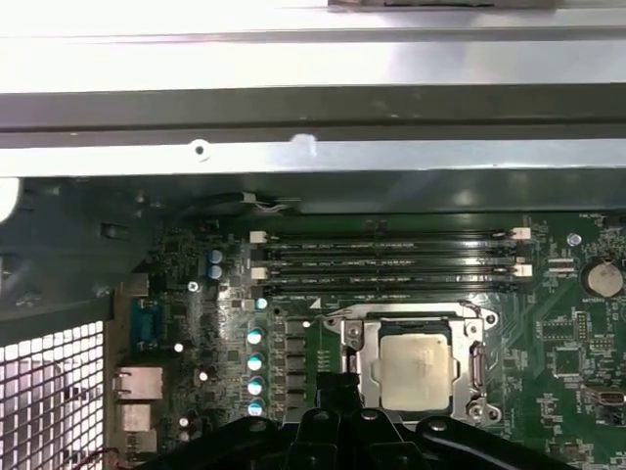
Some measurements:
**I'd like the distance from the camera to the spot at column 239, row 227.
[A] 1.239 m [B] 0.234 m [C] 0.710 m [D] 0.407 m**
[B] 0.234 m

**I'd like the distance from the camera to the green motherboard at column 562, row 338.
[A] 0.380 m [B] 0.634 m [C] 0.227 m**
[C] 0.227 m

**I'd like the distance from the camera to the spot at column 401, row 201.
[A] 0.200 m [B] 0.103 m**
[A] 0.200 m

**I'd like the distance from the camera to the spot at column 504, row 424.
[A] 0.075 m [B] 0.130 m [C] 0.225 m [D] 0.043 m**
[C] 0.225 m

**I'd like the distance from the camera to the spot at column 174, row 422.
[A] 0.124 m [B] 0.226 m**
[B] 0.226 m

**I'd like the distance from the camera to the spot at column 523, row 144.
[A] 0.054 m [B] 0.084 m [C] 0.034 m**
[B] 0.084 m

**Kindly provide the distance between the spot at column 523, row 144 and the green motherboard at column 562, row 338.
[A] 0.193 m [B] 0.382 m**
[A] 0.193 m

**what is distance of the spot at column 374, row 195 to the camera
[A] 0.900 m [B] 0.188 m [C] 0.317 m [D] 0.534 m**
[B] 0.188 m

